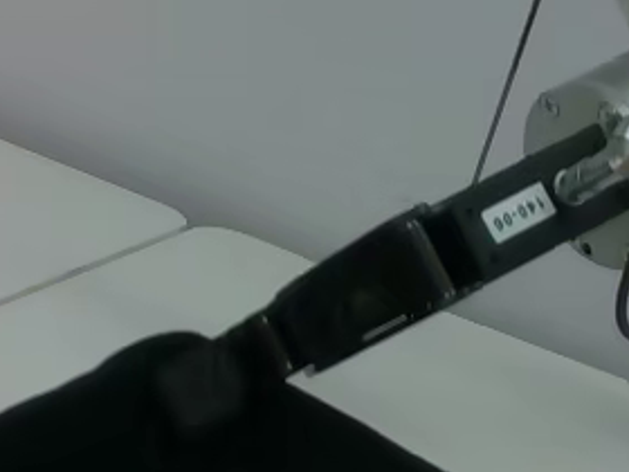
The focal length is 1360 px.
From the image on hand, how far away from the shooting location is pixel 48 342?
653 mm

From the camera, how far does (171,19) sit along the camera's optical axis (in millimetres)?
916

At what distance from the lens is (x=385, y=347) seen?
2.574 feet

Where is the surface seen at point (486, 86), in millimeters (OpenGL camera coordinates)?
(107, 93, -867)

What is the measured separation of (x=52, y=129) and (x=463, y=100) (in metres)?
0.290

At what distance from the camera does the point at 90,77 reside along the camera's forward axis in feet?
3.090

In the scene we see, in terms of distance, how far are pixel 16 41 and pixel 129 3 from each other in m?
0.090

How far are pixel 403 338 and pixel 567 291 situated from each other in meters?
0.133

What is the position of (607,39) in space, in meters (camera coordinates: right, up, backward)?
(0.175, 0.117, -0.840)

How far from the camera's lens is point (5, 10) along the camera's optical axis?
3.112ft

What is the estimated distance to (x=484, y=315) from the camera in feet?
2.950

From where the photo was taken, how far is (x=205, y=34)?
0.912m

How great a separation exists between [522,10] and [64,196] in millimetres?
309

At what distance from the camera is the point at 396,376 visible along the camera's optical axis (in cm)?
74.8

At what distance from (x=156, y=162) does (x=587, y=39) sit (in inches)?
11.71

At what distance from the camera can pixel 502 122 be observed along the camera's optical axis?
2.847ft

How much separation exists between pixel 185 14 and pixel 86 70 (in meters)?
0.083

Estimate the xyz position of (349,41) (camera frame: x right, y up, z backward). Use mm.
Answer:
(22, 124, -886)
